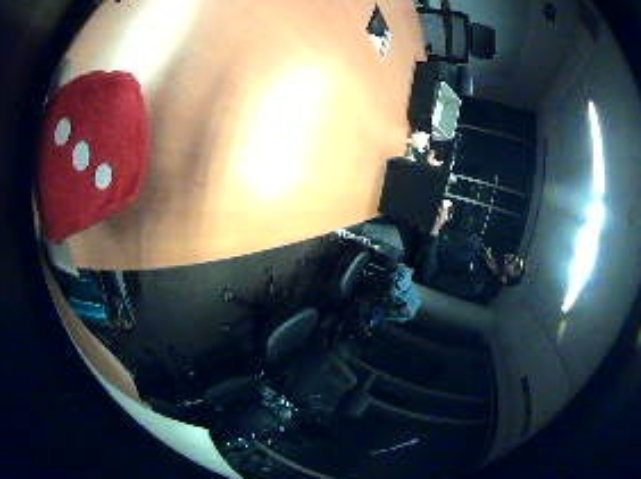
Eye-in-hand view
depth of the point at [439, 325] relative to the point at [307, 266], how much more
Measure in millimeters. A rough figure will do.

626

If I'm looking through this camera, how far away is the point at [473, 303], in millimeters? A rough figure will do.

2691

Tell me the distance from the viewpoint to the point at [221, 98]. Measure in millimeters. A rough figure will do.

153

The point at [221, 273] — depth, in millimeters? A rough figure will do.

1187

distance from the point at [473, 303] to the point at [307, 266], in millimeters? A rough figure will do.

3514

